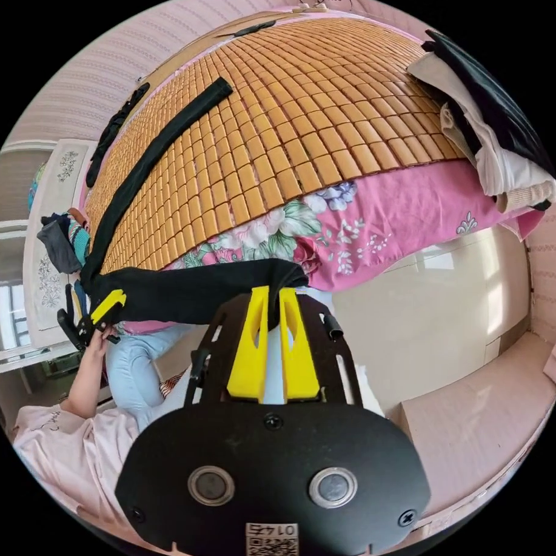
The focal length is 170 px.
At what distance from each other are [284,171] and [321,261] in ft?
0.36

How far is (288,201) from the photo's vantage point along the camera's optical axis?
0.571 feet

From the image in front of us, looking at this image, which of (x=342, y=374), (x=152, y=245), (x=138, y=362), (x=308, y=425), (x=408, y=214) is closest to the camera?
(x=308, y=425)

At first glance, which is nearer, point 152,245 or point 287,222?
point 287,222

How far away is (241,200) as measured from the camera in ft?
0.63

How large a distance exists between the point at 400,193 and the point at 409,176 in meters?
0.03

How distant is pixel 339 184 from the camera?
0.506ft

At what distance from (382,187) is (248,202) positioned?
14.7 centimetres

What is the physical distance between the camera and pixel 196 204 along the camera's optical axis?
0.706 ft

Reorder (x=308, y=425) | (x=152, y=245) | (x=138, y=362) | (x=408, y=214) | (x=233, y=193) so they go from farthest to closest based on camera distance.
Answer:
(x=138, y=362) > (x=152, y=245) > (x=233, y=193) > (x=408, y=214) > (x=308, y=425)

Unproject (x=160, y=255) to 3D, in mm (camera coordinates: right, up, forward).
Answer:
(-203, 41, 253)

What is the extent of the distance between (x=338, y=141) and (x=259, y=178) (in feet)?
0.33

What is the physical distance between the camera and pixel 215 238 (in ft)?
0.69

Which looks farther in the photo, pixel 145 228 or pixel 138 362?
pixel 138 362

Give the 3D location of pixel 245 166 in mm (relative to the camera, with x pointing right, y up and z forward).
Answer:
(-40, 140, 187)

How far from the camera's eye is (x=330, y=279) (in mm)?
190

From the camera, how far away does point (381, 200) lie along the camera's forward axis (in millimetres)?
141

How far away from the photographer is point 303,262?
0.18 m

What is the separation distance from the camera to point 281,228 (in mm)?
179

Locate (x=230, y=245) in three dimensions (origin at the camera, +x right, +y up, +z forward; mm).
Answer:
(-58, 40, 203)

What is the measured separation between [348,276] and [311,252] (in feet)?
0.18

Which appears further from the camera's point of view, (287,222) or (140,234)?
(140,234)
